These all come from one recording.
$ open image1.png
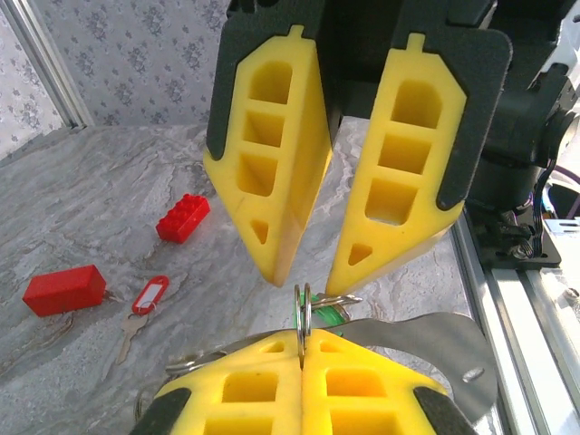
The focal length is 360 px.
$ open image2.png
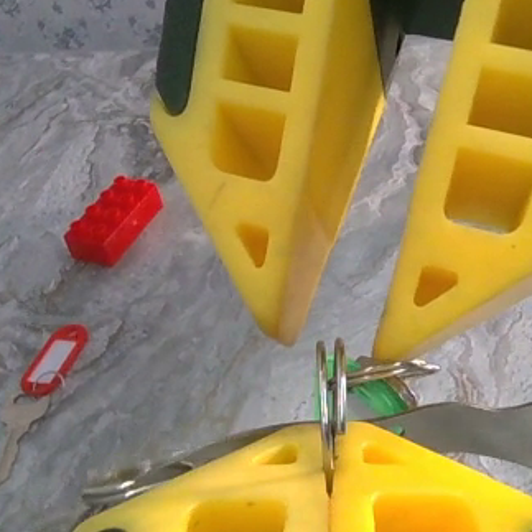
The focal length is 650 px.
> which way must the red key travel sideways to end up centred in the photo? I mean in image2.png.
Right.
